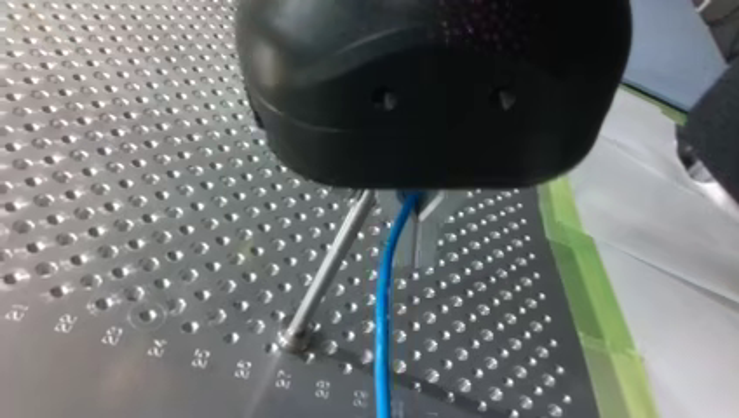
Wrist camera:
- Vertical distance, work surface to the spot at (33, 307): 0 mm
